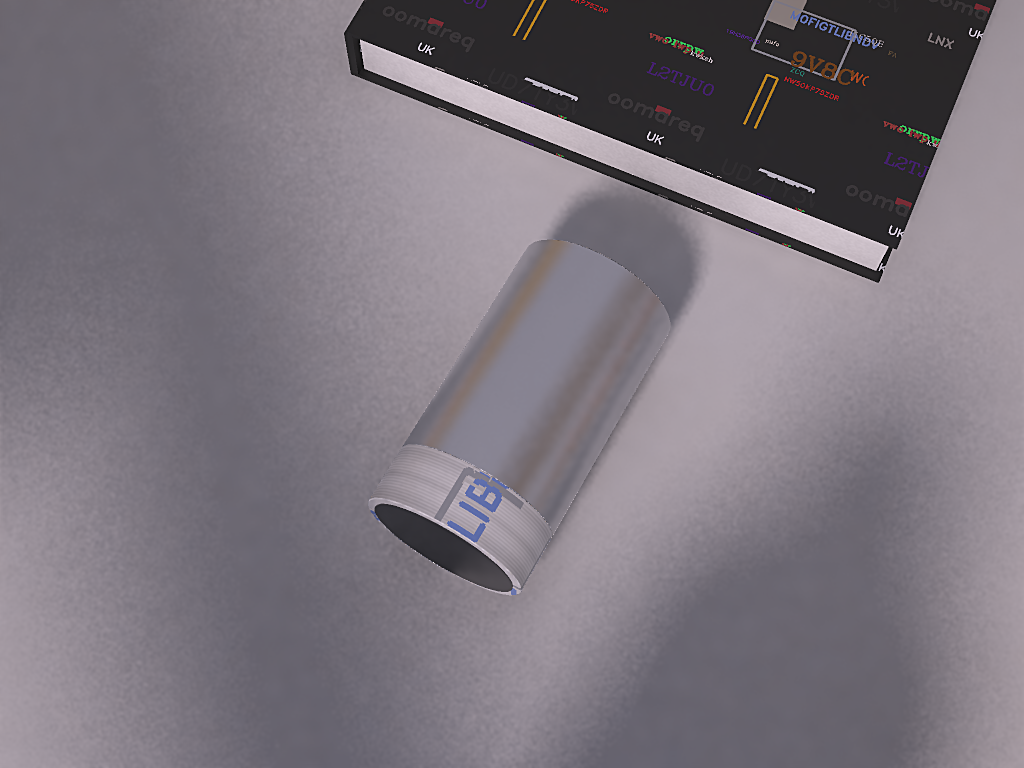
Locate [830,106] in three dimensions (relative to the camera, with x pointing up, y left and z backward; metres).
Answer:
(0.059, -0.067, -0.304)

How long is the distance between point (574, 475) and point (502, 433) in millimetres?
17

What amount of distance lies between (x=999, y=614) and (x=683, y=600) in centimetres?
6.1

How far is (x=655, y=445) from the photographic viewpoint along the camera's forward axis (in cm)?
29.2

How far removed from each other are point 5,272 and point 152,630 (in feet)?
0.283

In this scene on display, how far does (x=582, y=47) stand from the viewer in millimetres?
309

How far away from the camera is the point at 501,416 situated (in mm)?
259

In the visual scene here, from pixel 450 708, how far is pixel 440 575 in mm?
26

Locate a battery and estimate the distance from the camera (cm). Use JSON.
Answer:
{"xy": [522, 415], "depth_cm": 25.9}

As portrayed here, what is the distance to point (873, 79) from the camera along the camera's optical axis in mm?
306

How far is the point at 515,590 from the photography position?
266 millimetres

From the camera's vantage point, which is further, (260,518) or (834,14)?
(834,14)

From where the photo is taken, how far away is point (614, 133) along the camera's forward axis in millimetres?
301

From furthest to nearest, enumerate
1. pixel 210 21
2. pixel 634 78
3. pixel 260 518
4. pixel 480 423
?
pixel 210 21
pixel 634 78
pixel 260 518
pixel 480 423

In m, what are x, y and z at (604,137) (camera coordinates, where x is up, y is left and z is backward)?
(0.053, -0.020, -0.306)

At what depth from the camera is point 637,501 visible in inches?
11.32

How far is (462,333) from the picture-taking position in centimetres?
30.1

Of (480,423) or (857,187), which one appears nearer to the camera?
(480,423)
